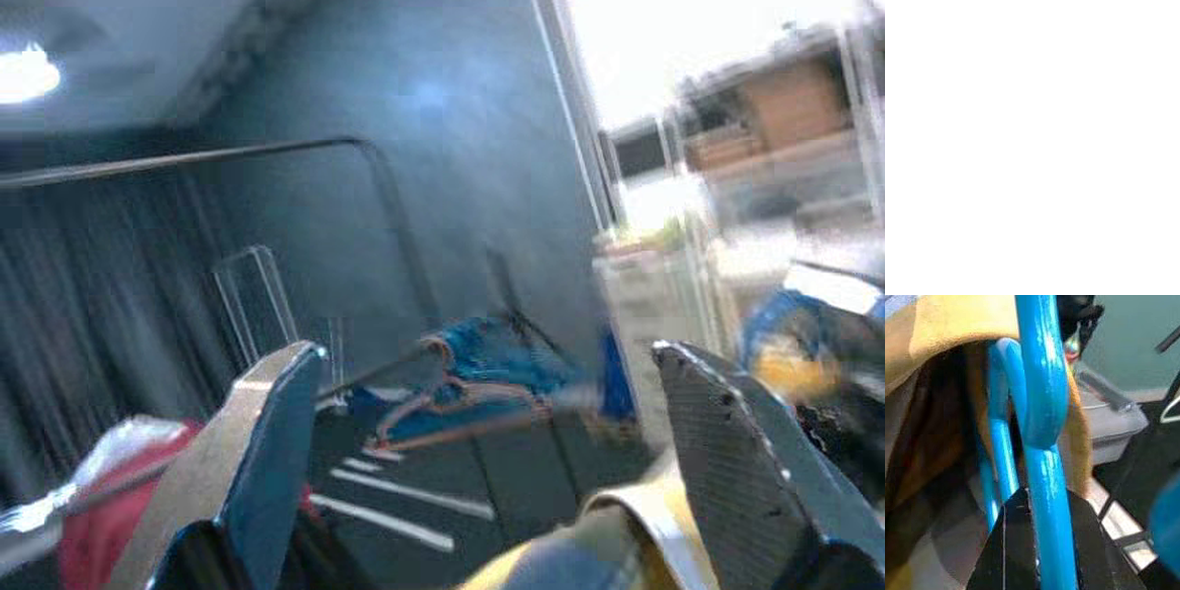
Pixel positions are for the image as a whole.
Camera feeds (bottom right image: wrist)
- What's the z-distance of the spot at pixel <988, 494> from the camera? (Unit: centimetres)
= 13.9
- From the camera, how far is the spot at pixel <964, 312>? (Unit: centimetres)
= 10.4
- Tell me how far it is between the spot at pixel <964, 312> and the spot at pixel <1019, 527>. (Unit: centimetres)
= 5.7
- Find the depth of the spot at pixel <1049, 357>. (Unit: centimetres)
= 6.6
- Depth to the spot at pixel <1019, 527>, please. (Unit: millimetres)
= 81
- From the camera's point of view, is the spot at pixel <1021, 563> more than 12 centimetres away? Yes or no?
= no
